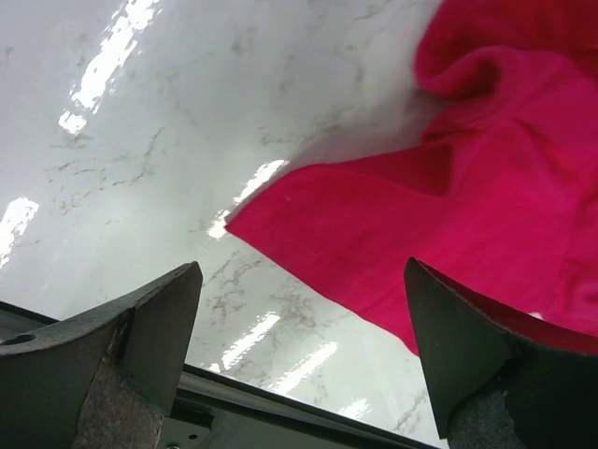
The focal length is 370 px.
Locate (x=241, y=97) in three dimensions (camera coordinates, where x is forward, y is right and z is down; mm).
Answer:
(152, -26, -53)

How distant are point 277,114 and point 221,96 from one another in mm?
24

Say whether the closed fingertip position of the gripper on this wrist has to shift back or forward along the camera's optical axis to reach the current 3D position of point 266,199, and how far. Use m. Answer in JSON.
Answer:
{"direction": "forward", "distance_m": 0.029}

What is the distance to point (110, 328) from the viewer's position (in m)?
0.08

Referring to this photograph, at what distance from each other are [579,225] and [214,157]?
210mm

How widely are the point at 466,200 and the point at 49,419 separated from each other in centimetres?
19.4

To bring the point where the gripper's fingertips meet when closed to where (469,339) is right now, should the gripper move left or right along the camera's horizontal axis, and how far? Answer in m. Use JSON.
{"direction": "right", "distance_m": 0.043}

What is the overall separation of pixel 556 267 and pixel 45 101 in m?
0.29

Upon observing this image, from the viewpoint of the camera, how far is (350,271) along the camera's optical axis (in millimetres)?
213

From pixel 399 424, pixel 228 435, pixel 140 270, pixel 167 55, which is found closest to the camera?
pixel 167 55

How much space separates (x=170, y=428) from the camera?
11.7 cm

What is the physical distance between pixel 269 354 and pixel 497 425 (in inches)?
7.36

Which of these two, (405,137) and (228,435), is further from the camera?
(228,435)

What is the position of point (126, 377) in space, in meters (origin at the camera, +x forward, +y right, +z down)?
(0.089, -0.044, 0.037)

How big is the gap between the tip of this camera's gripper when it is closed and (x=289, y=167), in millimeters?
52

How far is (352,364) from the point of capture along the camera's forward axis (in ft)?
0.89

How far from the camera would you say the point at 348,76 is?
0.507ft

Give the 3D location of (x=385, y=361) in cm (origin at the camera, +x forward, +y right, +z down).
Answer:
(27.6, 6.1, 10.2)

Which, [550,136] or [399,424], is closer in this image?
[550,136]

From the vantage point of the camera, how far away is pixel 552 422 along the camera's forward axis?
2.50 inches

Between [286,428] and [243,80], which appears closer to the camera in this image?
[243,80]

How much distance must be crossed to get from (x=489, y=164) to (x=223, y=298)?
0.16 meters

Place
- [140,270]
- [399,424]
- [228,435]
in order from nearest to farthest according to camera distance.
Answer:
[140,270] → [228,435] → [399,424]

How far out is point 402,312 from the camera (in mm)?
241

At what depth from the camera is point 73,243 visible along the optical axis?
0.576 ft

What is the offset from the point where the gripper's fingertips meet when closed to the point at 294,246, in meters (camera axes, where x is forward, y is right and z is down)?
(0.047, -0.003, -0.008)

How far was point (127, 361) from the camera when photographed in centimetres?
9.0
